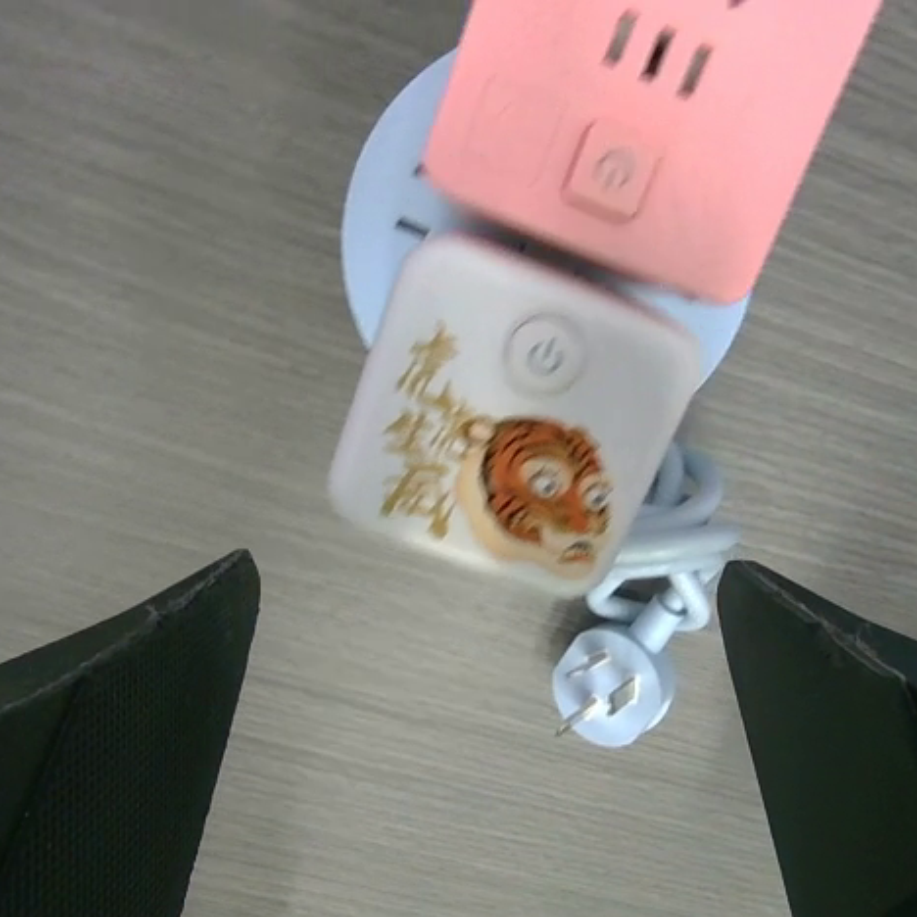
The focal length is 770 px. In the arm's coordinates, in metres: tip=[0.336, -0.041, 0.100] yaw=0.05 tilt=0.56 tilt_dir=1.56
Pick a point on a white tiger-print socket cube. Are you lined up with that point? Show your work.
White tiger-print socket cube: at (512, 430)
Where the gripper would land: (495, 568)
Gap right in the picture ≈ 0.003 m
Gap up in the picture ≈ 0.029 m
Picture right, in the arm's axes = (cos(yaw), sin(yaw)) = (cos(0.05), sin(0.05)) = (0.999, 0.050)
Picture up, in the arm's axes = (-sin(yaw), cos(yaw)) = (-0.050, 0.999)
Move = gap right × picture right + gap up × picture up = 0.003 × (0.999, 0.050) + 0.029 × (-0.050, 0.999) = (0.002, 0.029) m
New position = tip + move = (0.336, -0.041) + (0.002, 0.029) = (0.338, -0.012) m
Length of the move = √(0.002² + 0.029²) = 0.029 m
Lined up (within 0.02 m)? 0.029 ≥ 0.02, so no
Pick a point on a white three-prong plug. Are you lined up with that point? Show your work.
White three-prong plug: at (614, 686)
Where the gripper would land: (495, 568)
Gap right in the picture ≈ 0.038 m
Gap up in the picture ≈ -0.071 m
Picture right, in the arm's axes = (cos(yaw), sin(yaw)) = (cos(0.05), sin(0.05)) = (0.999, 0.050)
Picture up, in the arm's axes = (-sin(yaw), cos(yaw)) = (-0.050, 0.999)
Move = gap right × picture right + gap up × picture up = 0.038 × (0.999, 0.050) + (-0.071) × (-0.050, 0.999) = (0.042, -0.069) m
New position = tip + move = (0.336, -0.041) + (0.042, -0.069) = (0.378, -0.110) m
Length of the move = √(0.042² + (-0.069)²) = 0.081 m
Lined up (within 0.02 m)? 0.081 ≥ 0.02, so no
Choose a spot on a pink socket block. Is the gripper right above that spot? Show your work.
Pink socket block: at (649, 118)
Where the gripper would land: (495, 568)
Gap right in the picture ≈ 0.024 m
Gap up in the picture ≈ 0.080 m
Picture right, in the arm's axes = (cos(yaw), sin(yaw)) = (cos(0.05), sin(0.05)) = (0.999, 0.050)
Picture up, in the arm's axes = (-sin(yaw), cos(yaw)) = (-0.050, 0.999)
Move = gap right × picture right + gap up × picture up = 0.024 × (0.999, 0.050) + 0.080 × (-0.050, 0.999) = (0.020, 0.081) m
New position = tip + move = (0.336, -0.041) + (0.020, 0.081) = (0.356, 0.040) m
Length of the move = √(0.020² + 0.081²) = 0.083 m
Lined up (within 0.02 m)? 0.083 ≥ 0.02, so no
